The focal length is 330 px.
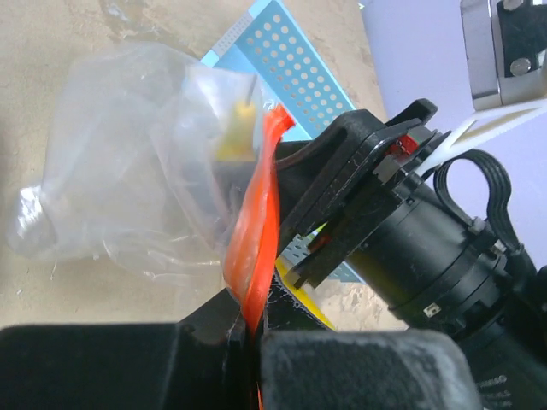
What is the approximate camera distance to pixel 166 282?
302mm

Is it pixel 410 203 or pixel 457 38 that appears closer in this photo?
pixel 410 203

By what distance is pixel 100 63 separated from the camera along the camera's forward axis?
0.968 ft

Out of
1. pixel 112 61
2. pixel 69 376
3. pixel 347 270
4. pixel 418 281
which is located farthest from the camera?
pixel 347 270

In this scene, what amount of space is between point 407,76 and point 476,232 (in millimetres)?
682

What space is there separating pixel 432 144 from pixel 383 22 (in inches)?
29.87

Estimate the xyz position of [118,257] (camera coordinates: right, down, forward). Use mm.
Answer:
(-133, 41, 276)

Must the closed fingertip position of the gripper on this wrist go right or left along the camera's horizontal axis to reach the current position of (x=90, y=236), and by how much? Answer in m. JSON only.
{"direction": "left", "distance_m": 0.141}

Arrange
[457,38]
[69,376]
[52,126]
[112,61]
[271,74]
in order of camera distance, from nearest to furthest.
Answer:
[69,376] → [52,126] → [112,61] → [271,74] → [457,38]

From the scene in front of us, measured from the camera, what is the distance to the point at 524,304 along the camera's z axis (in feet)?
0.443

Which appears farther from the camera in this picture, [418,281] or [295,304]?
[418,281]

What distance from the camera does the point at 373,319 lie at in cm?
53.0

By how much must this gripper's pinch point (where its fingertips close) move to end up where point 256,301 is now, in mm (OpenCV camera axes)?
(2, 0, -58)

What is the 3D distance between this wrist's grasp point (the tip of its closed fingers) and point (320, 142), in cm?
6.0

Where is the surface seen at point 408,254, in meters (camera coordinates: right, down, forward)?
(0.057, 0.020, 0.146)

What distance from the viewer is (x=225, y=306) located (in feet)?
0.300

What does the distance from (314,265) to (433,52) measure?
712mm

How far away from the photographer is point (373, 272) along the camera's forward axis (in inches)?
6.13

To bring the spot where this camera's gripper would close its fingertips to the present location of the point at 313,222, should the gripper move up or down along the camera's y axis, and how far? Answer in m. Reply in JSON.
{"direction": "up", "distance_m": 0.019}

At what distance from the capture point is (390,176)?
4.85 inches

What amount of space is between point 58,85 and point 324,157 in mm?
257

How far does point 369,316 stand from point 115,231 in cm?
40.4

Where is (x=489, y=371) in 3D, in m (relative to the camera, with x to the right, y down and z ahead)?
(0.090, 0.069, 0.139)

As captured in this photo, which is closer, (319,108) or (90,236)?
(90,236)

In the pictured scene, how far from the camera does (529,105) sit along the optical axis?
0.383 feet

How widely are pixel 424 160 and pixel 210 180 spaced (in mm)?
107

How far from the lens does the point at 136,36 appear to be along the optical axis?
0.329 metres
